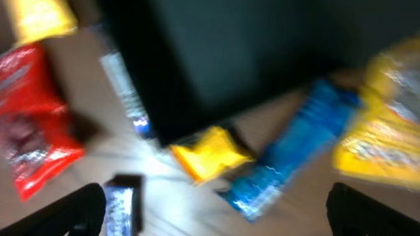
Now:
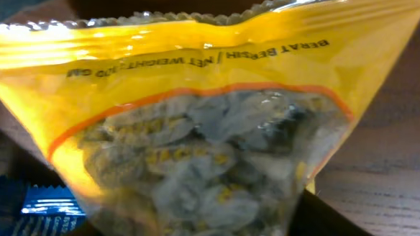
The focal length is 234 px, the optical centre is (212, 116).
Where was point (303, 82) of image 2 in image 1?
out of view
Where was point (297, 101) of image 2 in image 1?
out of view
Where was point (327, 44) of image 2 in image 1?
out of view
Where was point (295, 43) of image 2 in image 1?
out of view
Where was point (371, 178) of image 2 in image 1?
out of view
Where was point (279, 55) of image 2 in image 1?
out of view
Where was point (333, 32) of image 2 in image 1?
out of view
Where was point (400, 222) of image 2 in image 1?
out of view
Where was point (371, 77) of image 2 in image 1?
out of view
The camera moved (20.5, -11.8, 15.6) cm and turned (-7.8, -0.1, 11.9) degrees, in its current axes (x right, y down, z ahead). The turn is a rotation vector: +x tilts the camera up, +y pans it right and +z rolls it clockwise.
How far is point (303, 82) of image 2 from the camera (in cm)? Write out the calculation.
Match in image 1: out of view, so can't triangulate
Depth by eye ≈ 7.5 cm
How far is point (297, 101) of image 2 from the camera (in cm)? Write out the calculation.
Match in image 1: out of view, so can't triangulate
Depth by eye ≈ 7.4 cm
